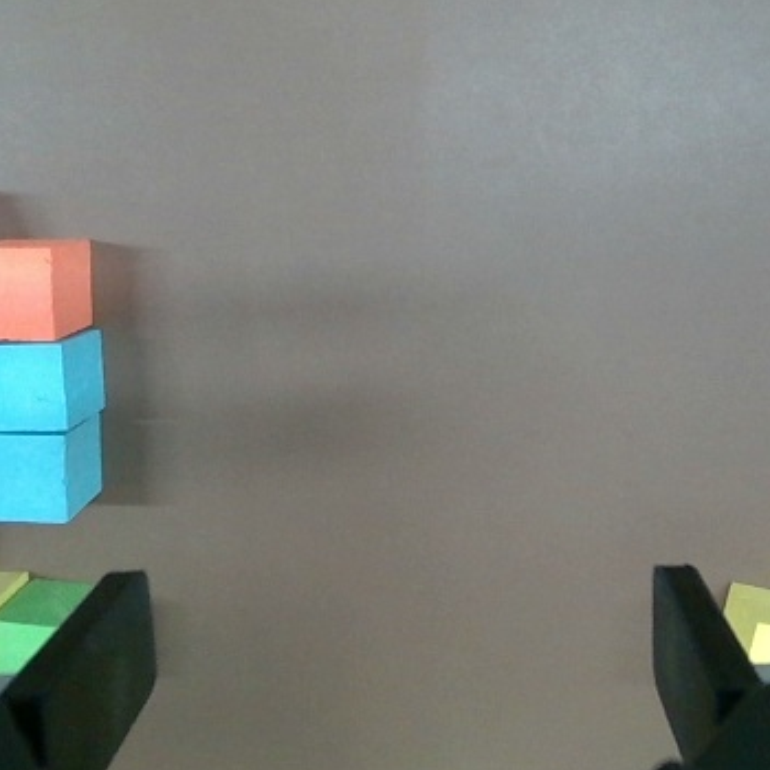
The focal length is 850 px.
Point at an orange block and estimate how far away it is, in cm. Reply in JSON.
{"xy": [27, 284], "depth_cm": 55.1}
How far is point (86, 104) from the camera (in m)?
0.596
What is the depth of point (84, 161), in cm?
60.1
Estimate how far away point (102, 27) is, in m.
0.589
